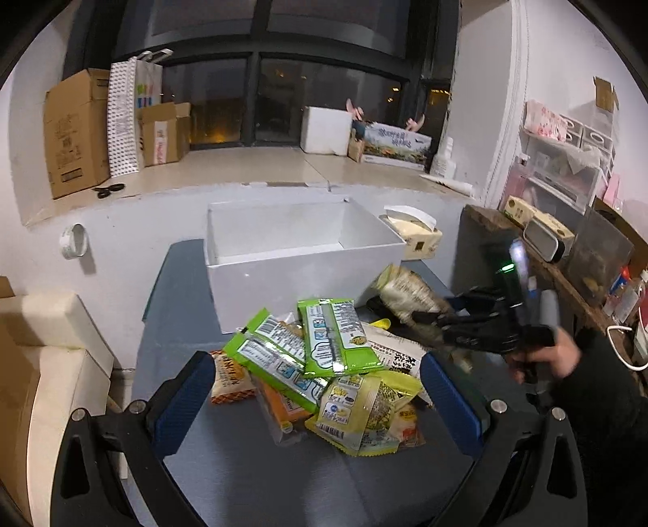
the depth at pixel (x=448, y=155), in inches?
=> I'd say 29.4 in.
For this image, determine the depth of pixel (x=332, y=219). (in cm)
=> Around 51.6 cm.
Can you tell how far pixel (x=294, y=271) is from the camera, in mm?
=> Pixel (x=294, y=271) sits about 307 mm away.
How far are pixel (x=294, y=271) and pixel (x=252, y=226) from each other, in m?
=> About 0.202 m apart.
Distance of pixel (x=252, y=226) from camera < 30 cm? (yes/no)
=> No.
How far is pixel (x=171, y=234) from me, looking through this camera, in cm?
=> About 49.3 cm.
